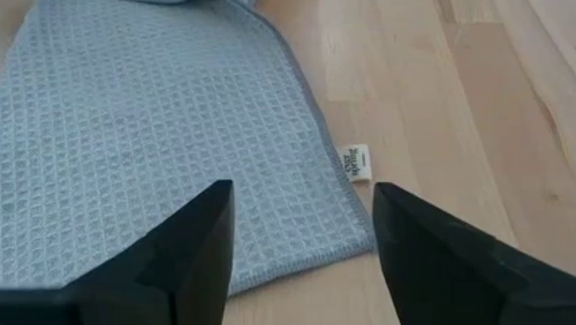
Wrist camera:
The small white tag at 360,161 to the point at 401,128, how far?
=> 1.5 inches
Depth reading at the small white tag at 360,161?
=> The small white tag at 360,161 sits about 10.5 inches away.
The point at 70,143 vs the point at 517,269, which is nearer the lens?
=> The point at 517,269 is nearer.
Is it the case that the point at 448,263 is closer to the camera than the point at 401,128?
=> yes
